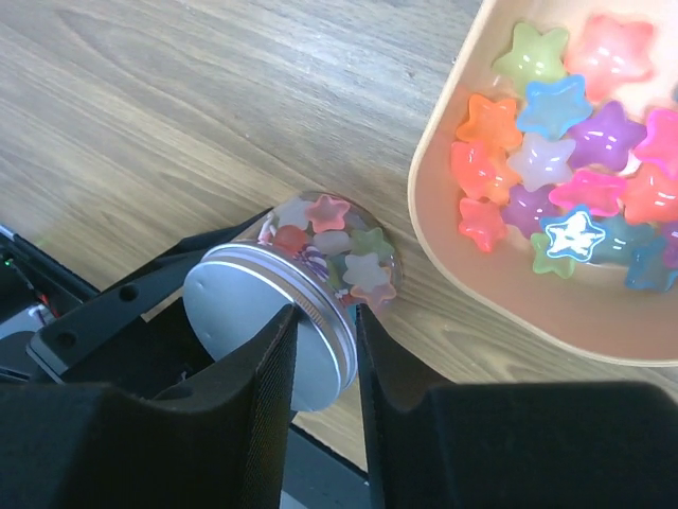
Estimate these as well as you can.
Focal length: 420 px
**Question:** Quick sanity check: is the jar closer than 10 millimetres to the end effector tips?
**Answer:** No.

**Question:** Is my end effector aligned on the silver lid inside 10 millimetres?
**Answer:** No.

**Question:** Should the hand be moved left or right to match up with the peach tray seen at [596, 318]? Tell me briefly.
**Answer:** Should be right.

